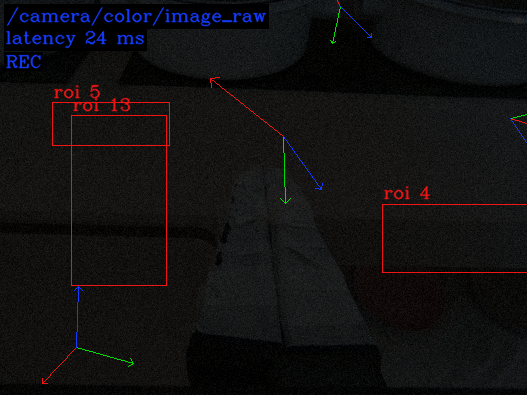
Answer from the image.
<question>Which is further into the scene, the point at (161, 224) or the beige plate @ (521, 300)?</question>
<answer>The beige plate @ (521, 300)</answer>
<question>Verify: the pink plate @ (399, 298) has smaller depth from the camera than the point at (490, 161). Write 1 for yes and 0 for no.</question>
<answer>0</answer>
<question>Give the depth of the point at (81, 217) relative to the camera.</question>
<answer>Around 36.3 cm</answer>
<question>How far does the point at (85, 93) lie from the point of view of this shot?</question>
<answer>Around 52.2 cm</answer>
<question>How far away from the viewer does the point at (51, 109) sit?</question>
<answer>Around 48.6 cm</answer>
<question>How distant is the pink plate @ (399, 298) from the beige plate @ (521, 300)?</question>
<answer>Around 26.1 cm</answer>
